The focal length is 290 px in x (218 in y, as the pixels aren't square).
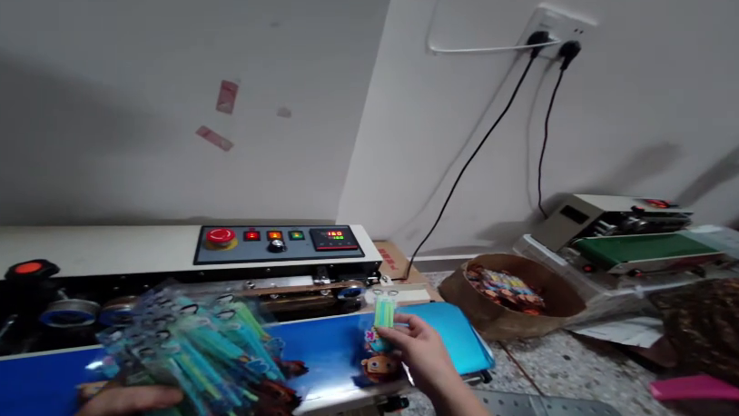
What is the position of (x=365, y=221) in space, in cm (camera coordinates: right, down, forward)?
(-1.2, 6.5, 92.3)

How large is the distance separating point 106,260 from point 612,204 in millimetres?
1365

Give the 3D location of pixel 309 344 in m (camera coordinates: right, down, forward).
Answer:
(-0.091, 0.279, 0.401)

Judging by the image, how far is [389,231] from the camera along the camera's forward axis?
979 millimetres

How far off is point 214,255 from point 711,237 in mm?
1671

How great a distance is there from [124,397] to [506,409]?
2.678 ft

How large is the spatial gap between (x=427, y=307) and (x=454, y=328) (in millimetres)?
68

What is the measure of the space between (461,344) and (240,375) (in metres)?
0.354

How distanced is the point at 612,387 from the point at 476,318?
1.795 ft

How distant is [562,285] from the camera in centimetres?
100.8

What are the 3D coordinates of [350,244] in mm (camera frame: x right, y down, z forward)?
(-32, 87, 484)

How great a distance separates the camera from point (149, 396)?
165mm

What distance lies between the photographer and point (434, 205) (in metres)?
0.967

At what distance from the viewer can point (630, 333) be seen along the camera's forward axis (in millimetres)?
973

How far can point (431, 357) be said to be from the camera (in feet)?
0.964

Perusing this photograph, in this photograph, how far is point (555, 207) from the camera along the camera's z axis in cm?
110.2

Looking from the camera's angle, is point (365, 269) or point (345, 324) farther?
point (365, 269)

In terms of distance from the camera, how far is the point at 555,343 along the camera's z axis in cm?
99.7

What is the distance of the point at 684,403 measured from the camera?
841 mm
